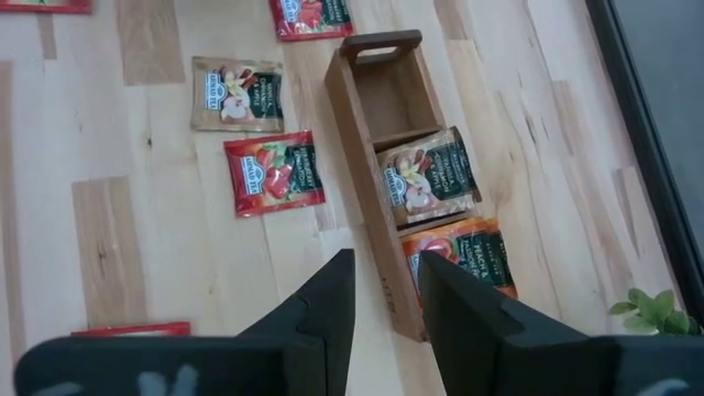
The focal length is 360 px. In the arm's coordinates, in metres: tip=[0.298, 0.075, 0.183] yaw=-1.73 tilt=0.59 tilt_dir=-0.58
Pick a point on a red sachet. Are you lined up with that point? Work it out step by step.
Red sachet: pixel (277, 185)
Spot straight below the gripper: (303, 263)
Gap right in the image ≈ -0.024 m
Gap up in the image ≈ 0.065 m
Image right, in the arm's axes = (cos(yaw), sin(yaw)) = (cos(-1.73), sin(-1.73)) = (-0.159, -0.987)
Image up, in the arm's axes = (-sin(yaw), cos(yaw)) = (0.987, -0.159)
Move = gap right * image right + gap up * image up = -0.024 * (-0.159, -0.987) + 0.065 * (0.987, -0.159) = (0.068, 0.013) m
New position = tip + move = (0.298, 0.075) + (0.068, 0.013) = (0.366, 0.088) m
Length of the move = sqrt(0.068^2 + 0.013^2) = 0.069 m
Lined up (within 0.02 m)? 0.069 >= 0.02, so no
